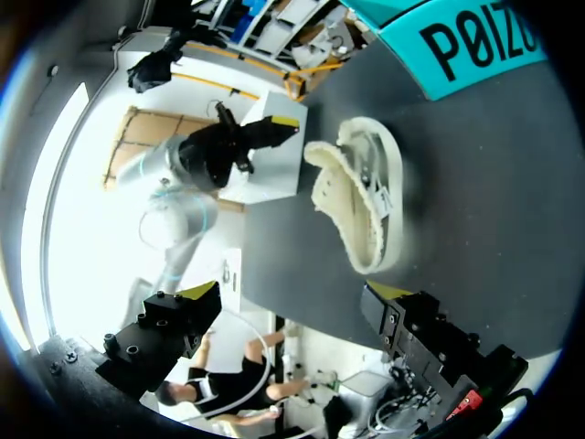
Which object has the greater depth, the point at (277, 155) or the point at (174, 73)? the point at (174, 73)
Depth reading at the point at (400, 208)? 25.3 centimetres
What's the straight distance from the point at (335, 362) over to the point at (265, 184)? 135.5 centimetres
